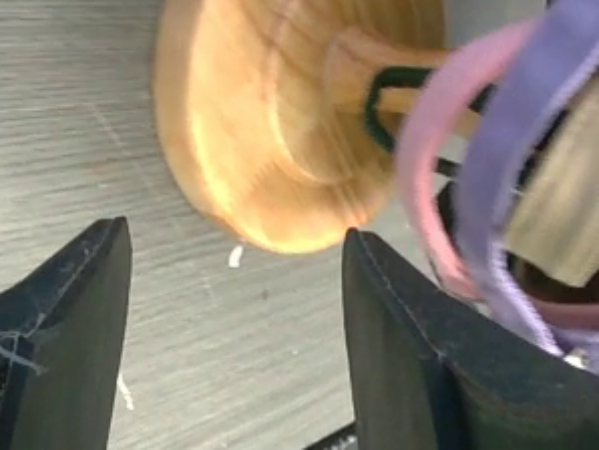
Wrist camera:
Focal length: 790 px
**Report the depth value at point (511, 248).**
About 18.2 cm.

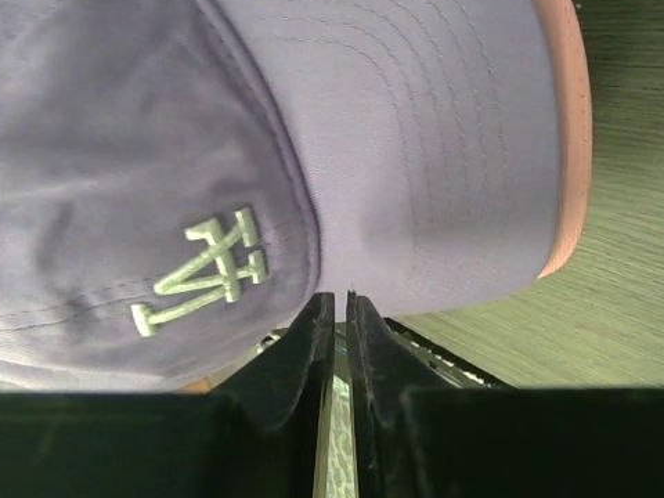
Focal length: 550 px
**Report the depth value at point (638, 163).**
About 22.0 cm.

